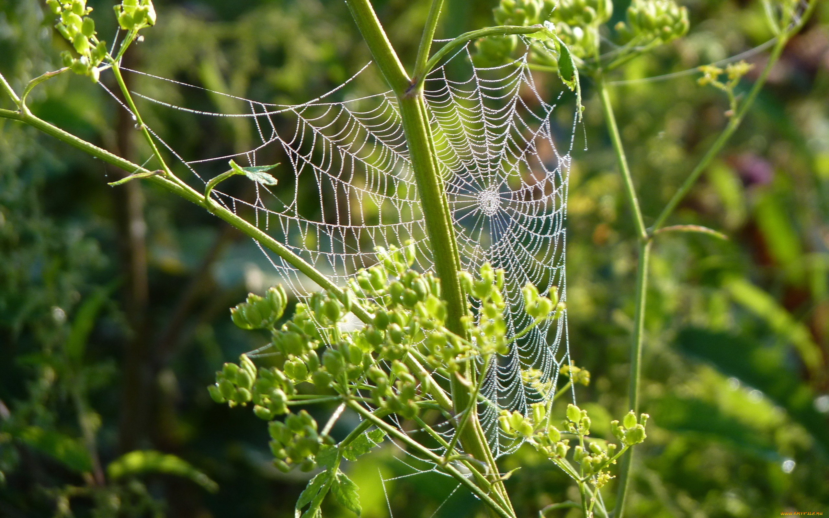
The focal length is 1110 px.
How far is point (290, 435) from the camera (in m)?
0.620
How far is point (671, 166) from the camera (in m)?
1.330
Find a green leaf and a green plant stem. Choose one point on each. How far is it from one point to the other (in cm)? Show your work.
Green leaf: pixel (157, 467), depth ≈ 96.2 cm
Green plant stem: pixel (425, 195), depth ≈ 65.0 cm
Gap across the image ≈ 31.6 cm
Depth gap = 96.2 - 65.0 = 31.2 cm
Straight-line distance = sqrt(gap across the image^2 + depth gap^2) = sqrt(31.6^2 + 31.2^2) = 44.4 cm
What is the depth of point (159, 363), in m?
1.207
